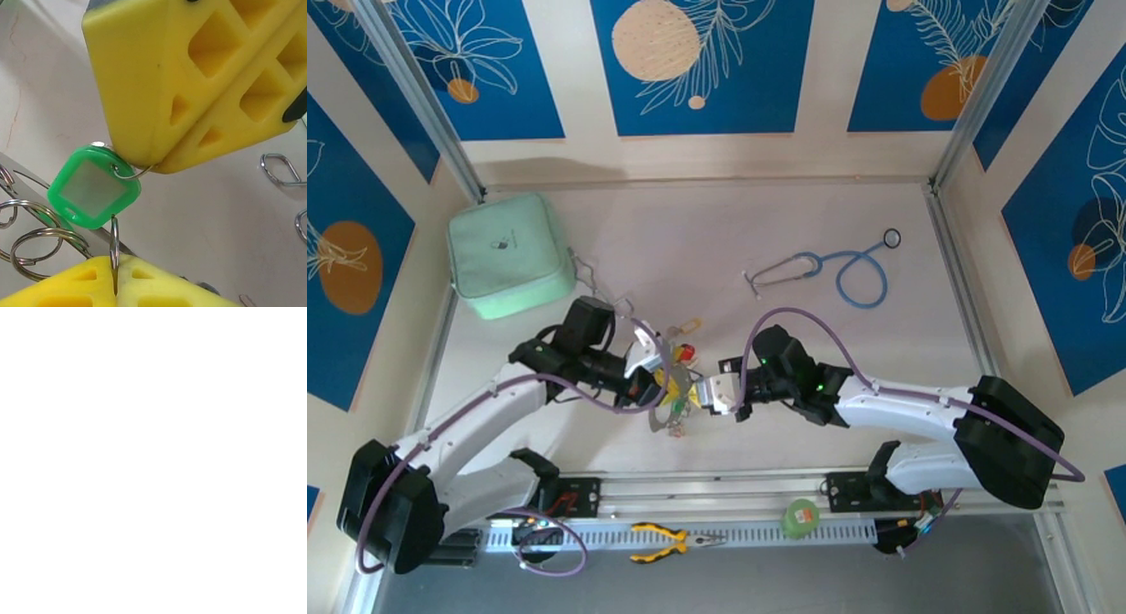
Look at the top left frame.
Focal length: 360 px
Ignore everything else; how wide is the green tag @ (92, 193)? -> 0.8 in.
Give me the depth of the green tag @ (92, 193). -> 3.8 in.
